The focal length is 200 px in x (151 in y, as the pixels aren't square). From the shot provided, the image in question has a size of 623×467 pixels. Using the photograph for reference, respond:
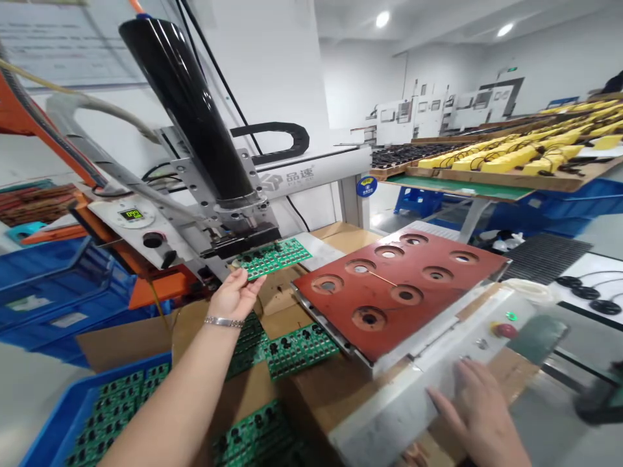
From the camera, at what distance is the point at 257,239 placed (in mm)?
345

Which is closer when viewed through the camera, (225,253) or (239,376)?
(225,253)

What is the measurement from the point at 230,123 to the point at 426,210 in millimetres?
2173

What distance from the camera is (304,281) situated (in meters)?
0.386

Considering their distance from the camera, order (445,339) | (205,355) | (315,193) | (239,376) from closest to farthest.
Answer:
(205,355), (445,339), (239,376), (315,193)

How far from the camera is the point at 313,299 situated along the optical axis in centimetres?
34.2

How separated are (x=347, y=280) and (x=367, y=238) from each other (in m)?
0.328

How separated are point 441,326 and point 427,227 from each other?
4.506ft

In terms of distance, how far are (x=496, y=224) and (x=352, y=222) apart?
1.732 metres

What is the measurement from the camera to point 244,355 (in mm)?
484

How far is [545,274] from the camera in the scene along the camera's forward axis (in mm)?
660

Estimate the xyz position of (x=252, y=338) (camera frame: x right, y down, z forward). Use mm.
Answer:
(-152, 359, 514)

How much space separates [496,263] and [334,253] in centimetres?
34.1

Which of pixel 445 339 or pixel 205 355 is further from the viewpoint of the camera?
pixel 445 339

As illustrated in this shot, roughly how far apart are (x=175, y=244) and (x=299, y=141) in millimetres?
423

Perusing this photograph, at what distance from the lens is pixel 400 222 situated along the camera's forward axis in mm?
2188

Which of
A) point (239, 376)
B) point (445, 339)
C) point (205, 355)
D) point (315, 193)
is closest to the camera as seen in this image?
point (205, 355)

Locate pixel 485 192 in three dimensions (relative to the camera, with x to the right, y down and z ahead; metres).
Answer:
(0.755, -0.237, 0.898)

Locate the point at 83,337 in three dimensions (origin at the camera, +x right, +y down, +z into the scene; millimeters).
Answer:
(-901, 545, 772)

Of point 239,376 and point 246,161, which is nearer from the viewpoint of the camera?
point 246,161

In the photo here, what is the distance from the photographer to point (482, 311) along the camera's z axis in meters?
0.388

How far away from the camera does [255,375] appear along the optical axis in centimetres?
44.9

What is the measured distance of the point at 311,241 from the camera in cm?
66.7
